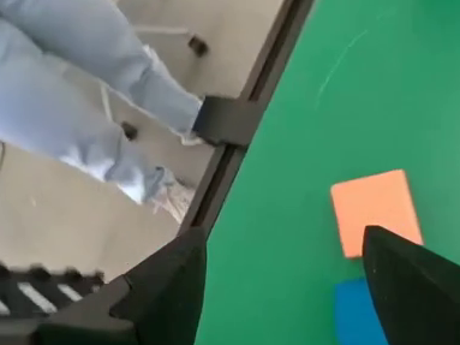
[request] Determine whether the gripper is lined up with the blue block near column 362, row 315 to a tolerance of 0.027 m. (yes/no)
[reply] No.
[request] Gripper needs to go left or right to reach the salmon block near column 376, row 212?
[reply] Right.
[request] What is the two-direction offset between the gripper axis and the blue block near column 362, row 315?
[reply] Right by 0.035 m / down by 0.048 m.
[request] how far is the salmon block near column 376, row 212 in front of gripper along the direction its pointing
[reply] 0.048 m.
